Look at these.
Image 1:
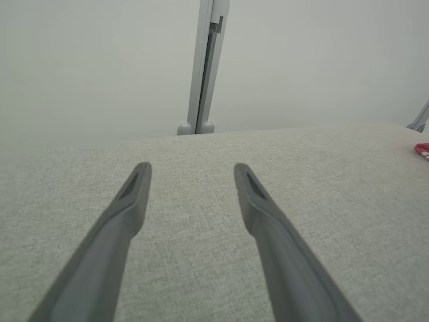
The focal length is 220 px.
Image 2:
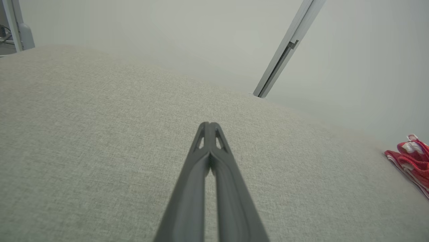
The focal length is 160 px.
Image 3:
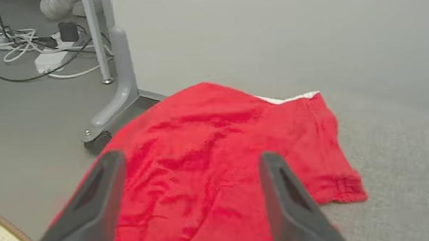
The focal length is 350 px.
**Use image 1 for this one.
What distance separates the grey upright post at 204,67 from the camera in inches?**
21.4 in

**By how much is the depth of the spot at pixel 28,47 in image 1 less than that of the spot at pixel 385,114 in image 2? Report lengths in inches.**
16.2 in

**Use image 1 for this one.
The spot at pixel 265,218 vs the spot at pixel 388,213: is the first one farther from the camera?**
No

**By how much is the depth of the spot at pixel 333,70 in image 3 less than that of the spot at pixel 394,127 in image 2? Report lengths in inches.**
6.2 in

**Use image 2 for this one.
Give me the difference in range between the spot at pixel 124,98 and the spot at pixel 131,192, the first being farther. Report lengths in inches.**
3.8 in

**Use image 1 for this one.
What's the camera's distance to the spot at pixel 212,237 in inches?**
6.3 in

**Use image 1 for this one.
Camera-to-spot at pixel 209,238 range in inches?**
6.2 in

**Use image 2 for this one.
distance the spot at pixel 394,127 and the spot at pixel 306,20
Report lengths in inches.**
30.5 in

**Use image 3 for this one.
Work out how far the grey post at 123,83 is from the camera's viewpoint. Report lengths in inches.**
35.2 in

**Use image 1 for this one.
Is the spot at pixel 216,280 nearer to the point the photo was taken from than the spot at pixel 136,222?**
No

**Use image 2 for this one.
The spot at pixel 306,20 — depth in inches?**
22.4 in

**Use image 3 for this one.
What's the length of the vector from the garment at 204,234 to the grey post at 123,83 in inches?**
28.9 in

